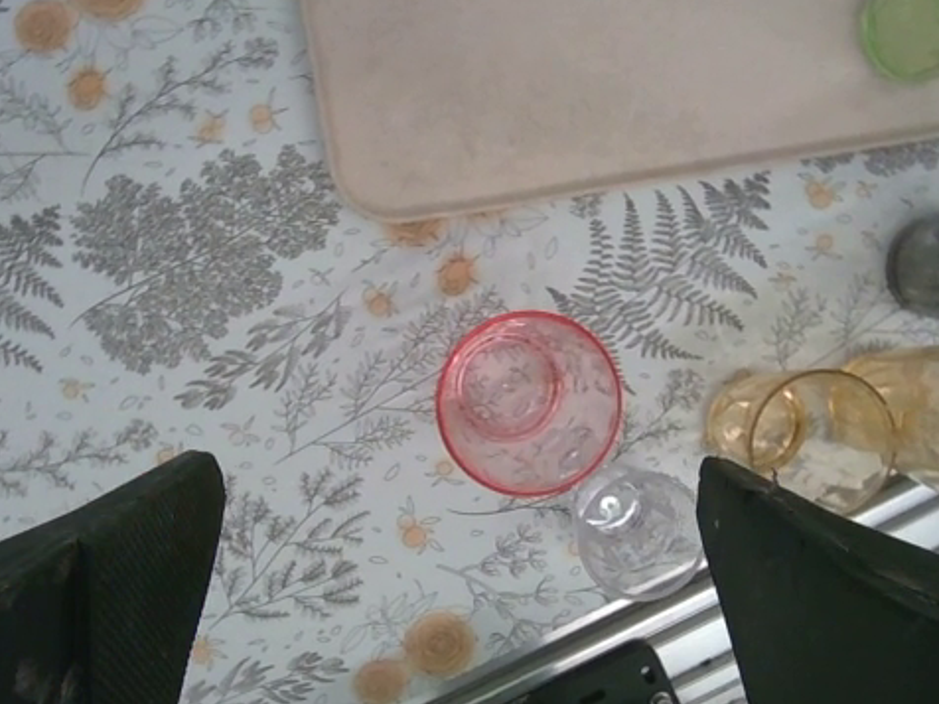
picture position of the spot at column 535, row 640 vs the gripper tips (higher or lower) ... lower
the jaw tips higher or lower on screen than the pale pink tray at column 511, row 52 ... lower
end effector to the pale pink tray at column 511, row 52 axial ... 0.322 m
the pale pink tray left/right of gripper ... right
